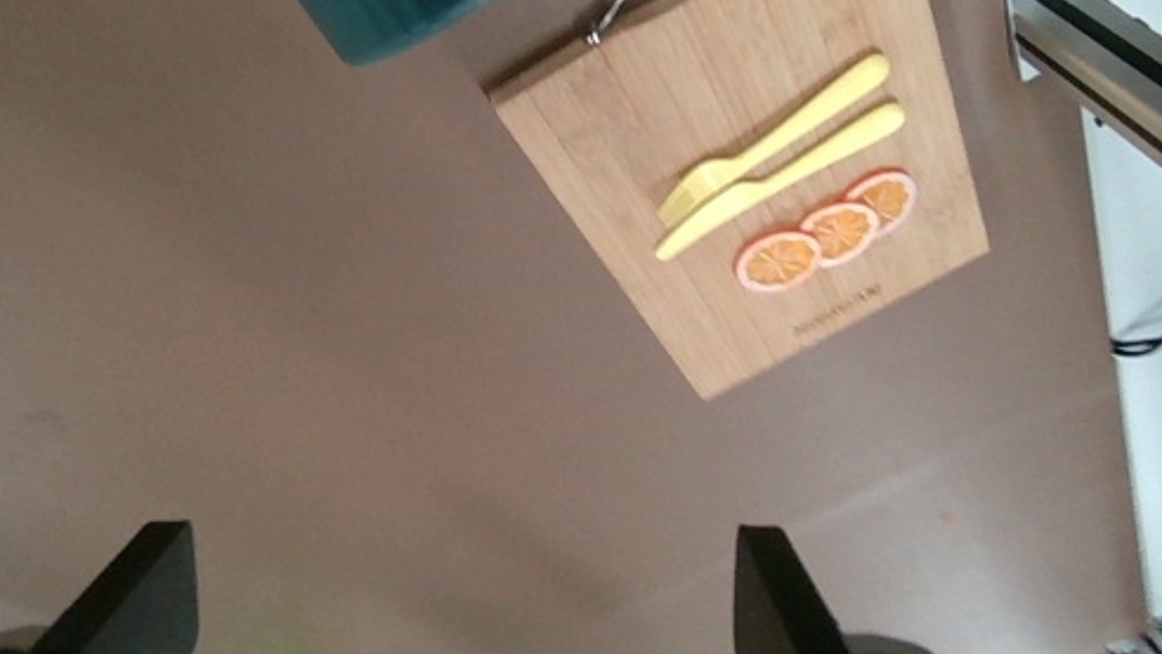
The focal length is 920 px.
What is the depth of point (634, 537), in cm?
84.0
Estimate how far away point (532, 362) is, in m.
0.657
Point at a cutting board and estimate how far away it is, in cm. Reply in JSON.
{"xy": [695, 74], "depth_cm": 51.0}
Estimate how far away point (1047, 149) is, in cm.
63.6
